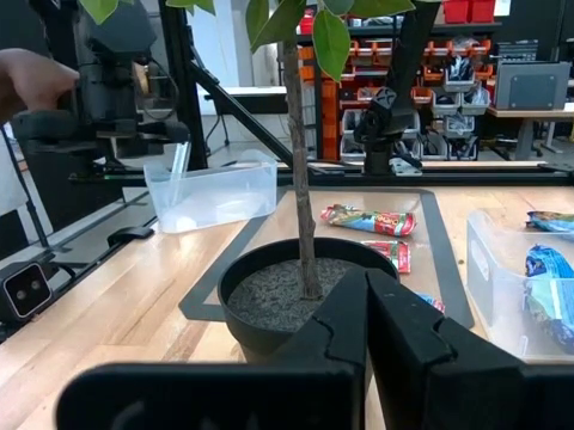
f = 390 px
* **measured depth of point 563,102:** 6.2 ft
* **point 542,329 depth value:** 0.9 ft
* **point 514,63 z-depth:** 6.2 ft
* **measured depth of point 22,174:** 7.8 ft
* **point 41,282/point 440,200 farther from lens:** Point 440,200
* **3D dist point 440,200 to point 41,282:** 1.9 ft
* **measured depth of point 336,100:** 7.8 ft
